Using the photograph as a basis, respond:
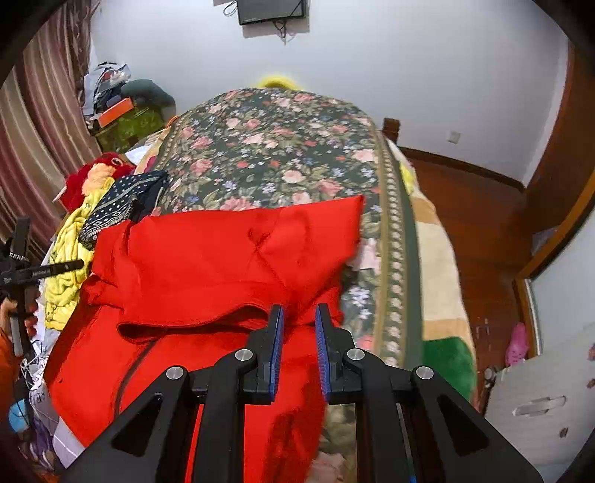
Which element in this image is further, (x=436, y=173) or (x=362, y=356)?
(x=436, y=173)

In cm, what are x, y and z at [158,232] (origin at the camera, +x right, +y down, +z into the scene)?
(-23.8, -3.0, 33.2)

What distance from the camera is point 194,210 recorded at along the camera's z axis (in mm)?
362

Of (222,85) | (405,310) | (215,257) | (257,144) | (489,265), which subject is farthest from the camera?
(222,85)

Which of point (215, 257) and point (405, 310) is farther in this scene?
point (215, 257)

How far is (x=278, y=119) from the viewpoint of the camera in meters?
0.598

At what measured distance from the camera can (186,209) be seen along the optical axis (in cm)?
37.5

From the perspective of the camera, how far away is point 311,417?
0.541 ft

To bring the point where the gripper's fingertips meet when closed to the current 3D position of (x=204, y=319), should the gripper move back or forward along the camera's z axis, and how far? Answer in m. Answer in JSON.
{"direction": "forward", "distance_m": 0.079}

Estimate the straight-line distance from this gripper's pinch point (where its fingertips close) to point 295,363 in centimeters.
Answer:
11.1

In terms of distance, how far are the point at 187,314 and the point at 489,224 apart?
5.178 ft

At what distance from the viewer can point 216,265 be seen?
0.283 m

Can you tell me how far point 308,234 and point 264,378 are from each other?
22.3cm

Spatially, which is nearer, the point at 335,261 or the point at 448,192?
the point at 335,261

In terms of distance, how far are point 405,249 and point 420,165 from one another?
146.8 cm

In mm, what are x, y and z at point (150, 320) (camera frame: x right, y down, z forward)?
(-173, 80, 215)

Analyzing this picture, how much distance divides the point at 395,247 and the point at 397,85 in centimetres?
138.6

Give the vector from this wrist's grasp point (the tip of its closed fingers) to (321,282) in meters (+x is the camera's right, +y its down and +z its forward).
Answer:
(0.023, -0.001, 0.126)

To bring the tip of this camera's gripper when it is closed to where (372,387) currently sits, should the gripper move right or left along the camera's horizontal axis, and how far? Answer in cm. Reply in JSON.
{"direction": "right", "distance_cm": 2.1}

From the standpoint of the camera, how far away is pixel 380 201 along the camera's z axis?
383 millimetres

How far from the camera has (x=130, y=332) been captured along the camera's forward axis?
0.218 m

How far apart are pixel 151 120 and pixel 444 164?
7.731ft

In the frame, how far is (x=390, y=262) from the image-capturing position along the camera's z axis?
0.981 feet

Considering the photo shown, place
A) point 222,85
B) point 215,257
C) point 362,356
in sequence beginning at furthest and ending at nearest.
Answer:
1. point 222,85
2. point 215,257
3. point 362,356

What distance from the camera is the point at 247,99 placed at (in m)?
0.643

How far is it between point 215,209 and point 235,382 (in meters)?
0.351

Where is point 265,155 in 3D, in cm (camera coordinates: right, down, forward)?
(-7.2, -20.1, 45.0)
